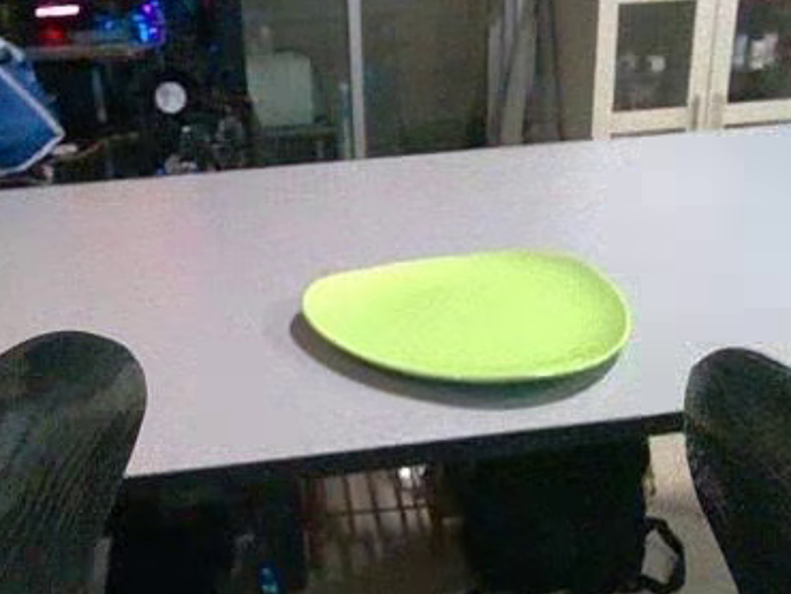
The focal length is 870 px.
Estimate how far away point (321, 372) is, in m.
0.51
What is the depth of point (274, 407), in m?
0.48
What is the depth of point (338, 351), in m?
0.53
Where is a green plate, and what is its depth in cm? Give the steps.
Position in the image: (471, 315)
Endpoints: (302, 319), (631, 319)
Apparent span = 631 - 302 = 329 px
Real span ~ 20.3 cm
Distance from the camera = focal length * real span / apparent span = 870 * 20.3 / 329 = 53.7 cm
